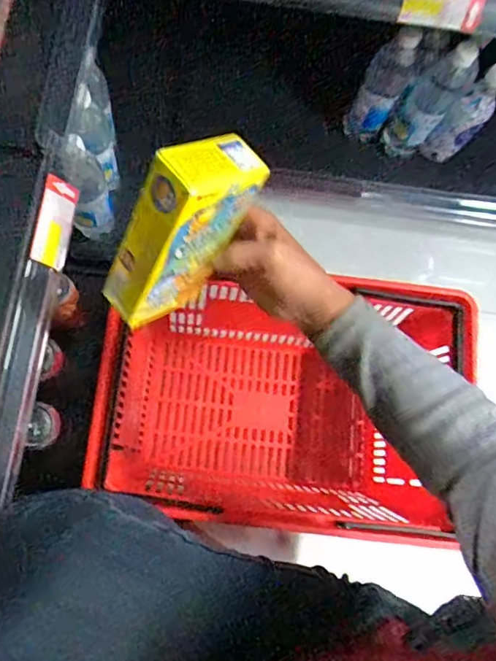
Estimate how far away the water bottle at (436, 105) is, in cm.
84.7
